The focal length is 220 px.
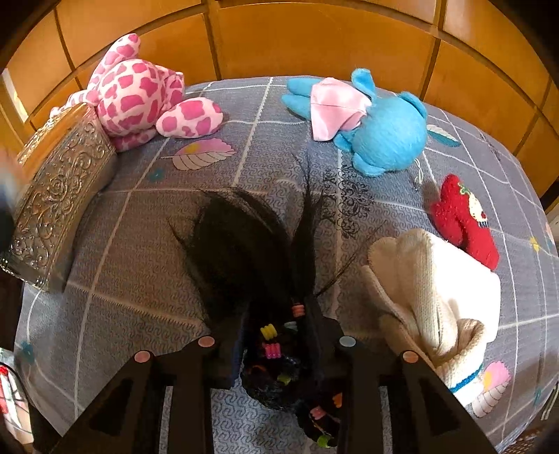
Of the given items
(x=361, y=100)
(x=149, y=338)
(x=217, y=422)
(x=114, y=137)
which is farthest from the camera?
(x=114, y=137)

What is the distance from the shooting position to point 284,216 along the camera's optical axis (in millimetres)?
152

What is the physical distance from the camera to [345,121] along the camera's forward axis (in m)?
0.16

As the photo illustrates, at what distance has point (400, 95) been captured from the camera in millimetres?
130

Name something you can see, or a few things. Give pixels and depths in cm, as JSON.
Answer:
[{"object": "cream knitted hat", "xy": [433, 297], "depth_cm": 7.9}, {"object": "black wig", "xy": [245, 251], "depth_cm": 12.0}]

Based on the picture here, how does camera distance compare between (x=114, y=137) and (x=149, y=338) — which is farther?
(x=114, y=137)

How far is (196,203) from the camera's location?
163mm

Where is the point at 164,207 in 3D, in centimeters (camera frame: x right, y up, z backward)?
(-9.4, 3.0, -16.3)

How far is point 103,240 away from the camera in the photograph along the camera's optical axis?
0.496 ft

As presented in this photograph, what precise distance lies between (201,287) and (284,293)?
5.5cm

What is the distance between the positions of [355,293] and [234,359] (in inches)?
3.45

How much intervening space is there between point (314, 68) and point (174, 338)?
0.43 meters

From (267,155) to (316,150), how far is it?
1.85 inches

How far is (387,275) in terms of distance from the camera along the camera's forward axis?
0.10 metres

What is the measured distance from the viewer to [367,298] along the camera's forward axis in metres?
0.12

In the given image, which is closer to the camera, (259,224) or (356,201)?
(259,224)

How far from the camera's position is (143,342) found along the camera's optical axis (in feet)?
0.37

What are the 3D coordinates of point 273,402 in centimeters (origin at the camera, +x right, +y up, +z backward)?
(-0.1, -7.3, -8.0)
